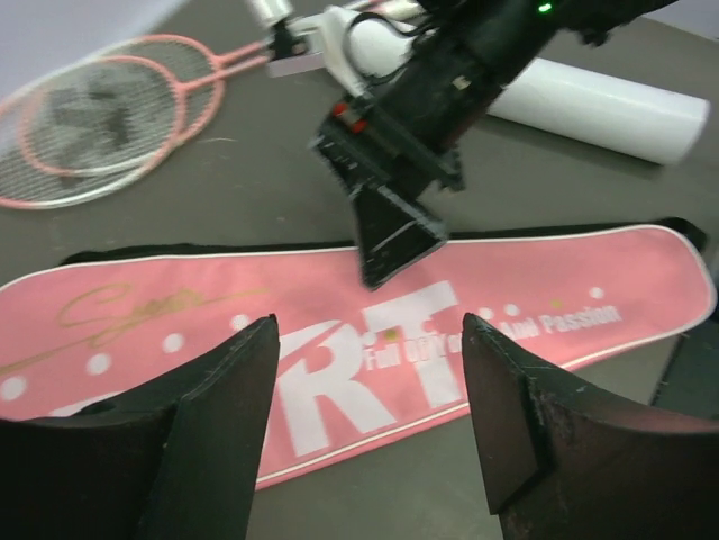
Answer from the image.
- From the camera's point of view, is the point at (497,362) or the point at (81,34) farther away?
- the point at (81,34)
- Give me the direct distance from the point at (444,270) to the point at (308,199).
- 161 millimetres
- camera to the point at (71,232) distance pls
- 456 millimetres
- Check: the point at (367,117) nearer than 100 millimetres to camera?
- no
